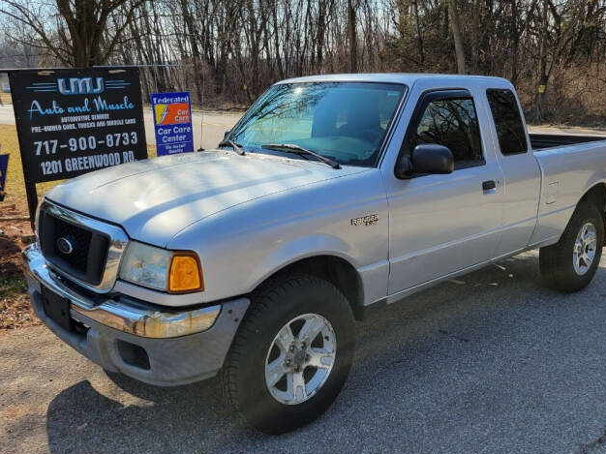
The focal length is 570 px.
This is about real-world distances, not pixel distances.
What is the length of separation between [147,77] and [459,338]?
44345 millimetres

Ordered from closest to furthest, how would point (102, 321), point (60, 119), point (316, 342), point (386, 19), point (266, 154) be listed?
point (102, 321) → point (316, 342) → point (266, 154) → point (60, 119) → point (386, 19)

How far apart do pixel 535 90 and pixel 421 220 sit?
24161mm

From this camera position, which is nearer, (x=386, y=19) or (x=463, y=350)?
(x=463, y=350)

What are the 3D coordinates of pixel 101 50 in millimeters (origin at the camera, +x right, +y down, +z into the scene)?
(-3403, -2970, 9340)

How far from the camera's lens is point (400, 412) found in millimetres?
3281

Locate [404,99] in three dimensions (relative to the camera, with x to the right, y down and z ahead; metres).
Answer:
(0.65, -0.83, 3.68)

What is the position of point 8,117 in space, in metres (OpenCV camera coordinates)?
(-15.72, -5.83, 29.45)

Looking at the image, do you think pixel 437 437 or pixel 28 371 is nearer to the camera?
pixel 437 437

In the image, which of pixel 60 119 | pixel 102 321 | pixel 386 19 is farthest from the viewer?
pixel 386 19

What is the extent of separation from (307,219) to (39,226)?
5.54ft

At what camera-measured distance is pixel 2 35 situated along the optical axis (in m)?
10.3

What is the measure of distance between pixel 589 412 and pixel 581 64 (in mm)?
27247

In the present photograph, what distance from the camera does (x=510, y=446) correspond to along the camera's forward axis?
2.99 m

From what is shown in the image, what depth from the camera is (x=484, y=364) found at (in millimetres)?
3867

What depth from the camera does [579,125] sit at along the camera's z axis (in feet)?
69.7

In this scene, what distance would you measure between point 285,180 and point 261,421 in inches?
50.4

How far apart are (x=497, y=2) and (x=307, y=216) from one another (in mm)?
29376

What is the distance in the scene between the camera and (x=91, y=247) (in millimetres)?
2841

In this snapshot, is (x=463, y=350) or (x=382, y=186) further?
(x=463, y=350)

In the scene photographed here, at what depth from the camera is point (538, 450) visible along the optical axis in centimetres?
297

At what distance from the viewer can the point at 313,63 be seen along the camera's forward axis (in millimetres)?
37318

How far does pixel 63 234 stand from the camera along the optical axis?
10.4ft
